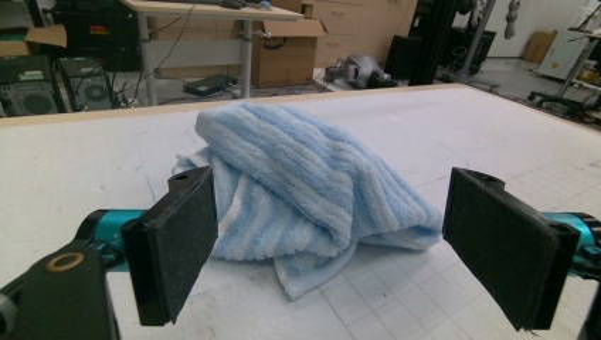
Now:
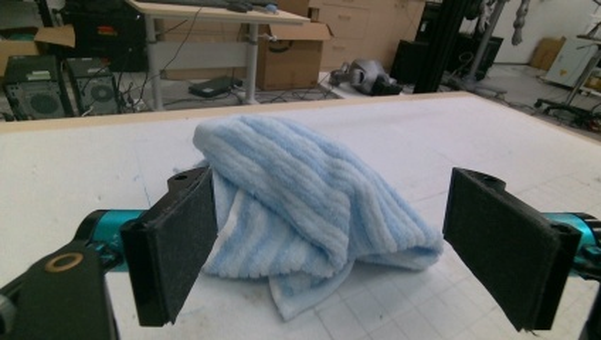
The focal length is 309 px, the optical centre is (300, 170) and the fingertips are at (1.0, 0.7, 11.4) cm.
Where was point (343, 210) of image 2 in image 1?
[346, 190]
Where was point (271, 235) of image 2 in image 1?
[275, 218]
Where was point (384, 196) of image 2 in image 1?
[386, 177]
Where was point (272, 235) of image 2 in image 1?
[276, 218]
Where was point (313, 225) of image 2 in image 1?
[317, 207]
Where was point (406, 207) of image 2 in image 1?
[407, 187]
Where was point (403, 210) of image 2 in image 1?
[404, 190]
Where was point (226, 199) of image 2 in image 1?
[229, 183]
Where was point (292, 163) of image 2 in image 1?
[295, 147]
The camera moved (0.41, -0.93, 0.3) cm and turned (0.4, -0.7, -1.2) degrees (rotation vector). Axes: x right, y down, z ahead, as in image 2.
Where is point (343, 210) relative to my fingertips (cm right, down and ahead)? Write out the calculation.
Match in image 1: (346, 190)
Lens distortion: small
Corrected for the turn = (346, 190) rotated by (-0.4, 0.7, 1.2) degrees = (349, 193)
Parallax in y = 193 - 210 = -17 px
Pixels from centre = 193 - 170 = 23 px
Depth = (focal length × move down - pixels from centre × move ahead) / parallax = (309 × (-0.93) - 23 × 0.3) / (-17) = (-287.37 - 6.9) / (-17) = -294.27 / (-17) = 17.3 cm
Right of the camera = (x - centre x) × depth / focal length = (343 - 300) × 17.3 / 309 = 2.4 cm
Down from the camera = (y - centre y) × depth / focal length = (210 - 170) × 17.3 / 309 = 2.2 cm
Offset = (right, down, depth) - fingertips = (2.4, 2.2, 17.3) - (1.0, 0.7, 11.4) = (1.4, 1.5, 5.9) cm
Between the fingers? no
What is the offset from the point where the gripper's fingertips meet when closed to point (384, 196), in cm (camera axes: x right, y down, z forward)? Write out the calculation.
Match in image 1: (386, 177)
Lens distortion: small
Corrected for the turn = (386, 177) rotated by (-0.4, 0.7, 1.2) degrees = (390, 181)
Parallax in y = 181 - 196 = -15 px
Pixels from centre = 181 - 170 = 11 px
Depth = (focal length × move down - pixels from centre × move ahead) / parallax = (309 × (-0.93) - 11 × 0.3) / (-15) = (-287.37 - 3.3) / (-15) = -290.67 / (-15) = 19.4 cm
Right of the camera = (x - centre x) × depth / focal length = (384 - 300) × 19.4 / 309 = 5.3 cm
Down from the camera = (y - centre y) × depth / focal length = (196 - 170) × 19.4 / 309 = 1.6 cm
Offset = (right, down, depth) - fingertips = (5.3, 1.6, 19.4) - (1.0, 0.7, 11.4) = (4.3, 0.9, 8.0) cm
Between the fingers? no
